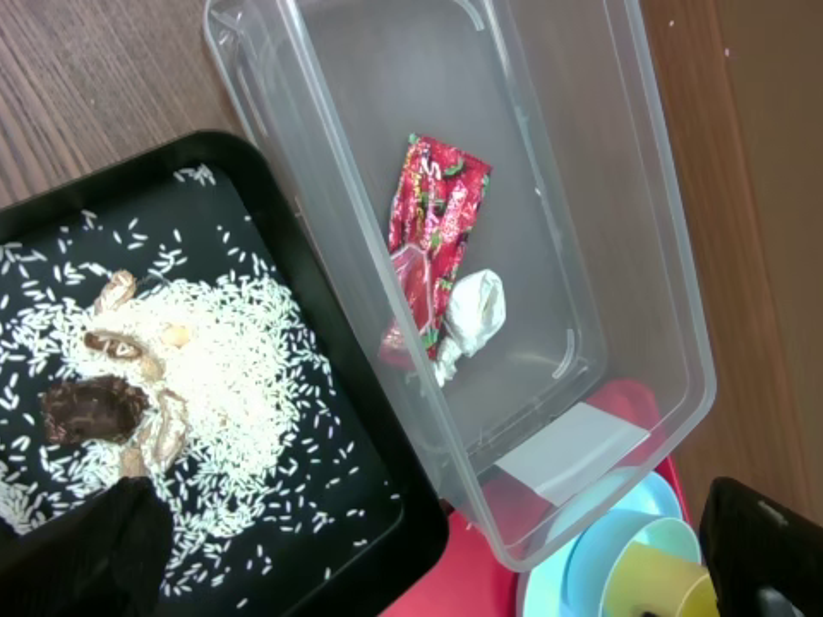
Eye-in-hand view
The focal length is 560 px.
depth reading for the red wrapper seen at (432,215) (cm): 33.7
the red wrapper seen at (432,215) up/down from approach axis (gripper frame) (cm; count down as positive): 2.5
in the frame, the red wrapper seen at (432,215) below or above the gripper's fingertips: above
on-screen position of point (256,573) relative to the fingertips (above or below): below
